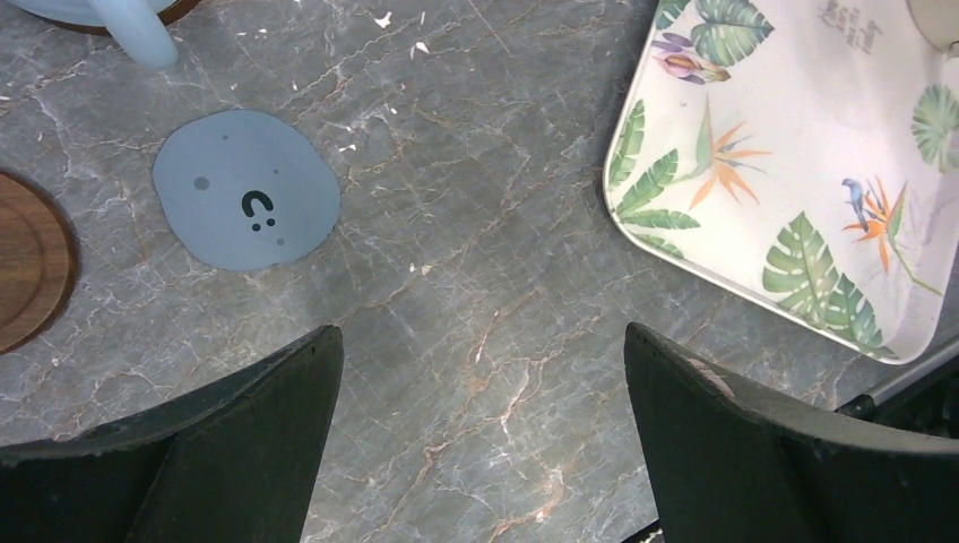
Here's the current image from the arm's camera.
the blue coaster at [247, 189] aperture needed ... 3 inches.
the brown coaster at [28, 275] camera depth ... 9 inches.
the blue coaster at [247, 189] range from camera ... 10 inches.
